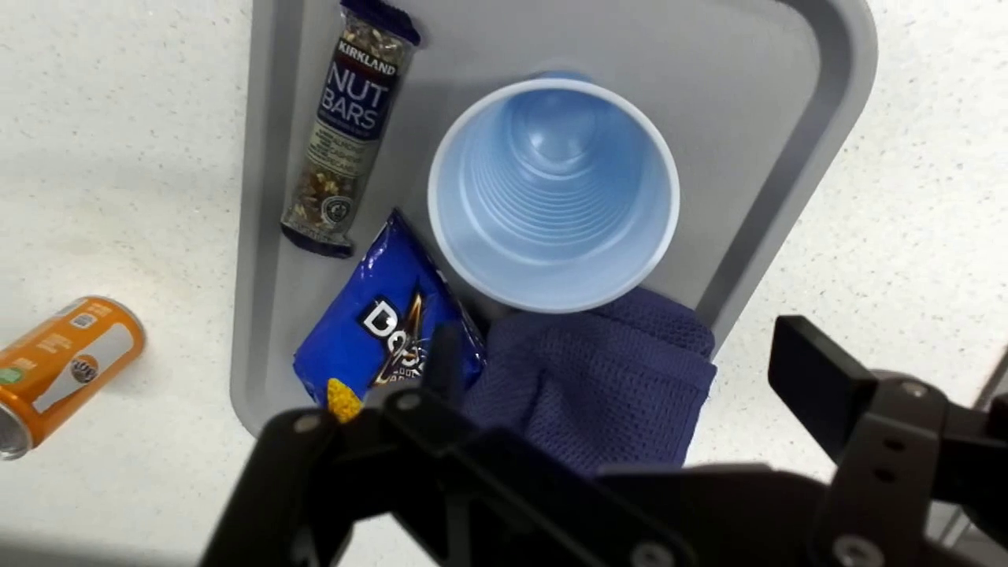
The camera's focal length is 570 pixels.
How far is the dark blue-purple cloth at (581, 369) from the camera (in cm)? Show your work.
Actual size ≈ 12.2 cm
Opposite edges: (489, 334), (698, 414)
Size in pixels = sqrt((698 - 489)^2 + (414 - 334)^2) = 224 px
Distance from the camera = focal length * actual size / size in pixels = 570 * 12.2 / 224 = 31.0 cm
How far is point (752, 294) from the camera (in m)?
0.340
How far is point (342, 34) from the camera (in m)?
0.291
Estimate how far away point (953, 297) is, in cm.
34.4
